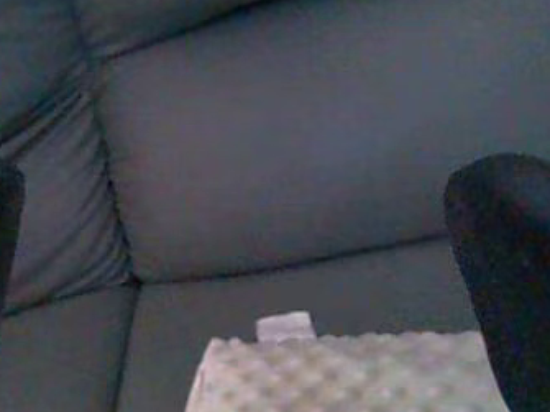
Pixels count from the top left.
measured depth of the spot at pixel (204,123) (cm): 62.7
the spot at pixel (549,251) z distance from camera (cm): 8.0
the spot at pixel (166,302) observed depth (cm): 63.8
sensor-to-spot at pixel (531,40) distance (cm): 61.2
range the spot at pixel (531,40) to the spot at pixel (86,163) (cm): 42.7
the spot at pixel (86,163) range from camera (cm): 64.3
the spot at pixel (189,35) depth estimate (cm): 62.4
